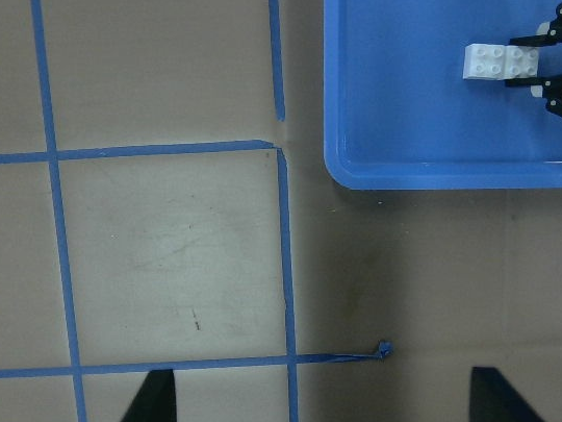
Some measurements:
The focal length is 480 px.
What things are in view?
A blue tray, a white studded toy brick, strips of tape on a table, and parts of a dark gripper are in view.
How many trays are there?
There is one tray.
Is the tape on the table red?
No, the tape is blue.
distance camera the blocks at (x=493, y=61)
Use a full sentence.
From the viewpoint of this photo, the blocks at (x=493, y=61) is 47.0 centimetres away.
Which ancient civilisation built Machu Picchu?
The Inca, in the 15th century.
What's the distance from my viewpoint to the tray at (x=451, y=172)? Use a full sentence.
Looking through the camera, the tray at (x=451, y=172) is about 48.5 centimetres away.
